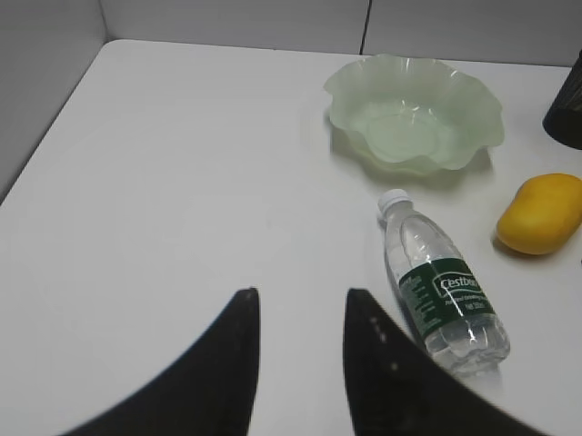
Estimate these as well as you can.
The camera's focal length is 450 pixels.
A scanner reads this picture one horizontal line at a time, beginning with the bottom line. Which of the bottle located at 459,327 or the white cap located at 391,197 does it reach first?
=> the bottle
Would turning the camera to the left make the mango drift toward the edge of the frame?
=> yes
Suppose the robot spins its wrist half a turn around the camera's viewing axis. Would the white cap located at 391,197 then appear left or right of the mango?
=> right
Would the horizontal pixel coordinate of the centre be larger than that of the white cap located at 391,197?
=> no
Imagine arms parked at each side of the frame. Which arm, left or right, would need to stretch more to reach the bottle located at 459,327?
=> left
